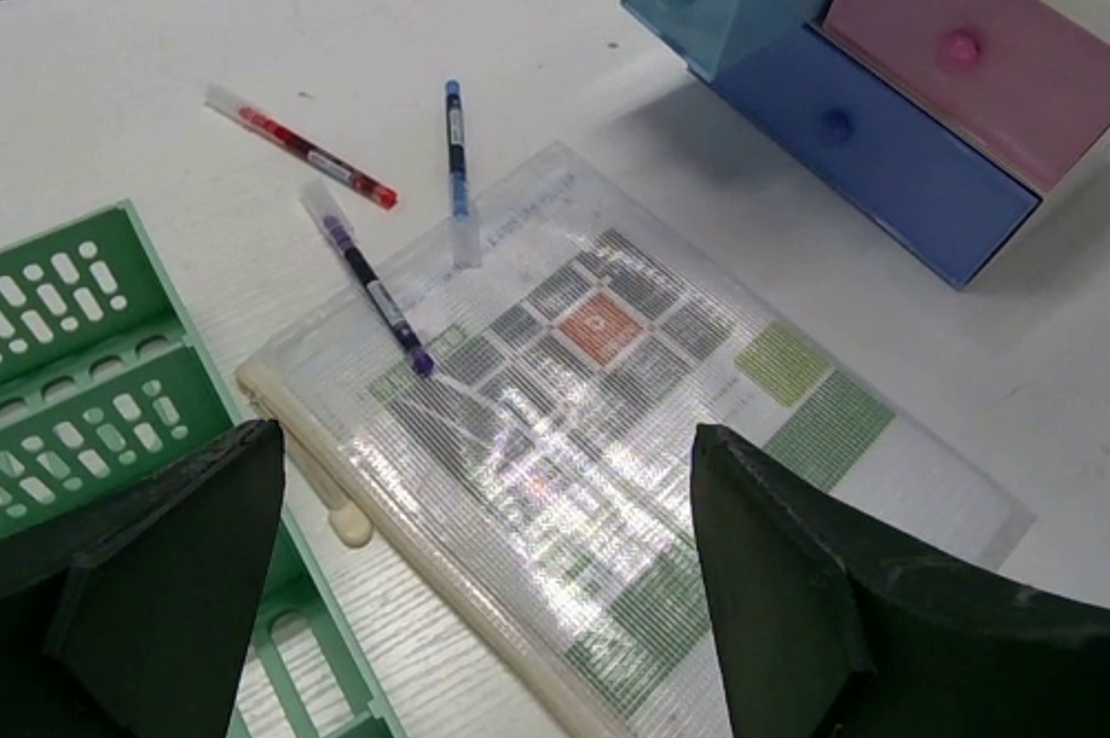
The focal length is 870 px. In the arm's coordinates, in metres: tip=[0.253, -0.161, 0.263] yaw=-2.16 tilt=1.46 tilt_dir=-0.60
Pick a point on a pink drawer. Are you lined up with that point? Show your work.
Pink drawer: at (985, 40)
Where the gripper would land, going straight down: (449, 716)
Error right in the picture ~ 0.239 m
Error up in the picture ~ 0.279 m
Picture right, in the arm's axes = (cos(yaw), sin(yaw)) = (cos(-2.16), sin(-2.16)) = (-0.556, -0.831)
Picture up, in the arm's axes = (-sin(yaw), cos(yaw)) = (0.831, -0.556)
Move = error right * picture right + error up * picture up = 0.239 * (-0.556, -0.831) + 0.279 * (0.831, -0.556) = (0.099, -0.354) m
Target = tip + move = (0.253, -0.161) + (0.099, -0.354) = (0.352, -0.515) m
Distance to move = sqrt(0.099**2 + (-0.354)**2) = 0.368 m
Lined up (within 0.02 m)? 0.368 >= 0.02, so no
